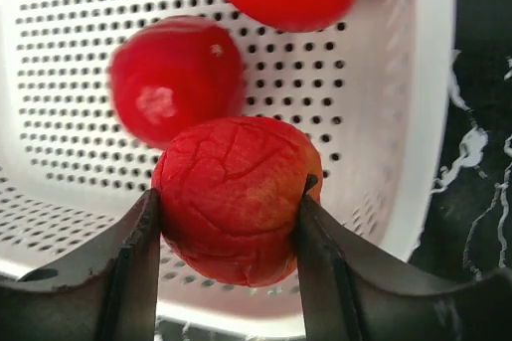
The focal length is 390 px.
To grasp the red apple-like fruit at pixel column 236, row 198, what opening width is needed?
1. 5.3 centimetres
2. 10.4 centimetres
1.
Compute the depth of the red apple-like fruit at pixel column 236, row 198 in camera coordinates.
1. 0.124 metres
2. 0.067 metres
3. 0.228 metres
1.
